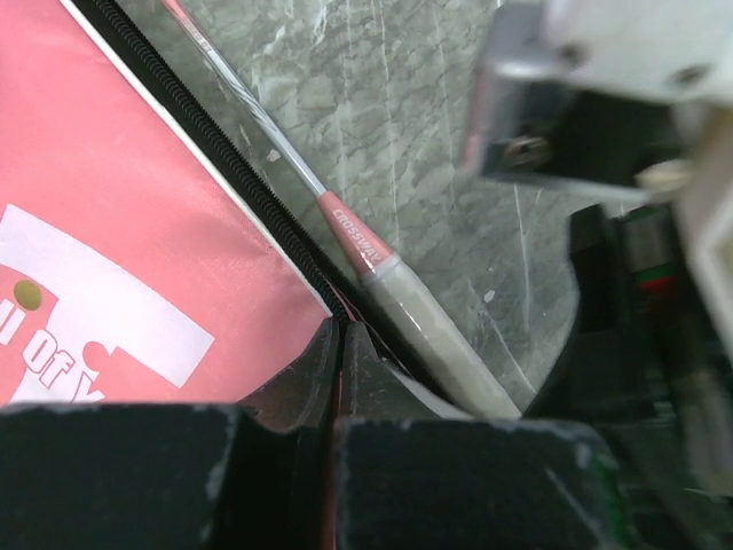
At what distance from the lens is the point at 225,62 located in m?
0.225

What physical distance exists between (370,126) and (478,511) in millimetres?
236

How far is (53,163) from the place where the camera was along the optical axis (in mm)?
192

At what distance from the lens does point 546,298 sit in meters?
0.268

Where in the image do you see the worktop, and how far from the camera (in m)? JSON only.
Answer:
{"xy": [401, 114], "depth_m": 0.249}

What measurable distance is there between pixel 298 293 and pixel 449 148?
126mm

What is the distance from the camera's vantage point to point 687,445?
0.281 feet

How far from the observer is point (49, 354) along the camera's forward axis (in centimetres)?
19.0

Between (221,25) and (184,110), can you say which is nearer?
(184,110)

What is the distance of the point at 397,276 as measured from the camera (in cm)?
22.3

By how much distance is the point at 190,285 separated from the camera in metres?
0.193

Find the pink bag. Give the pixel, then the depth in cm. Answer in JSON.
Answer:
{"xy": [113, 206], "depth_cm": 19.4}

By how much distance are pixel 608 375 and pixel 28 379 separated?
0.221 m

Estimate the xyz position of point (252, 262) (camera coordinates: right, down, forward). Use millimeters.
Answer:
(-49, -6, 195)

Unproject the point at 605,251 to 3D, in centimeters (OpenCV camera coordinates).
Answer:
(6.2, -0.7, 11.5)

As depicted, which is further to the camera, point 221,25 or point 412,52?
point 412,52

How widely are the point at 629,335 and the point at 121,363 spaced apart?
187 millimetres

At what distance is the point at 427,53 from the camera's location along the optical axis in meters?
0.254

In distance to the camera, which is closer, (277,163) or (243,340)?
(243,340)
